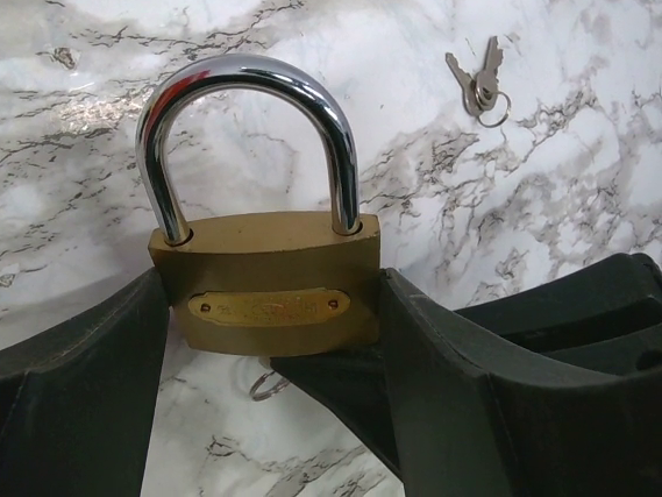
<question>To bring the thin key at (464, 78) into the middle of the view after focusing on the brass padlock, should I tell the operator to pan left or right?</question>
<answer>right</answer>
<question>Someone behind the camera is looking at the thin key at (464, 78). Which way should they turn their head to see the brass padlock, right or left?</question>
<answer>left</answer>
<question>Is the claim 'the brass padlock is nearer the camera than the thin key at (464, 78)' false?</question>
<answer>no</answer>
